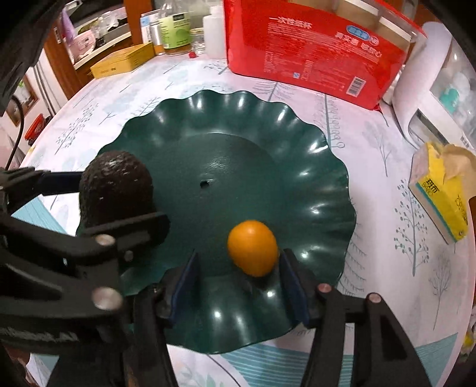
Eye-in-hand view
Q: x, y, z in mm of the dark bumpy avocado relative to the camera (x right, y down, z forward)?
A: (-77, -11, 96)
Q: where is the red cup package relative to the camera? answer as x, y, z in mm, using x right, y down, z forward.
A: (148, -206, 175)
